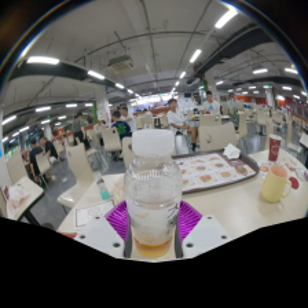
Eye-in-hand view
1. Work out whether the pale table near [234, 207] or the spot at pixel [125, 241] is the more distant one.
pale table near [234, 207]
2. How far into the scene is the printed sheet near [209, 171], counting from the camera? [feet]
1.5
3. Of the spot at pixel [79, 84] and the spot at pixel [186, 80], which sits deeper in the scene?
spot at pixel [186, 80]
